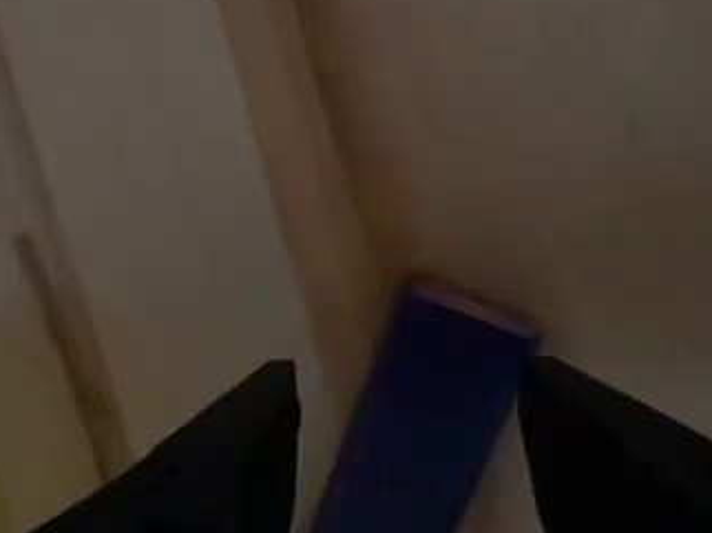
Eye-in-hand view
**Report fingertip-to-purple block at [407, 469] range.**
Distance is 2.3 cm.

